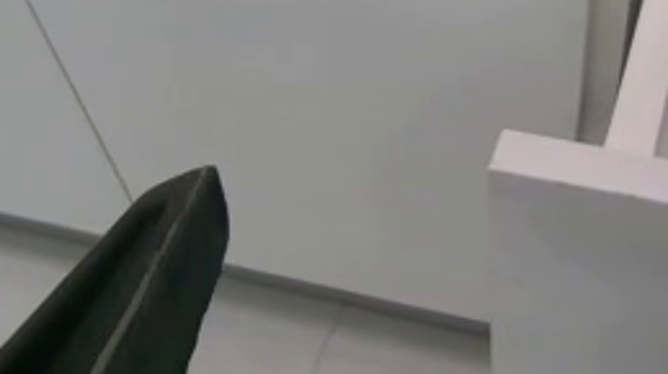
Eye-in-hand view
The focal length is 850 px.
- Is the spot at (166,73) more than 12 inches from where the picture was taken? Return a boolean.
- True
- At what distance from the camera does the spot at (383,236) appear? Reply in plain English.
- Estimated at 26.4 inches.
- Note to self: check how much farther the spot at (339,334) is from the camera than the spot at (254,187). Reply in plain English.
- That's about 5.6 inches.
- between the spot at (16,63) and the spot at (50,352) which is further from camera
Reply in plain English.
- It's the spot at (16,63).
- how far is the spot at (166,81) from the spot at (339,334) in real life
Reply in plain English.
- Around 12.6 inches.
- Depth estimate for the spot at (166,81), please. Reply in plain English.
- I'd say 24.7 inches.
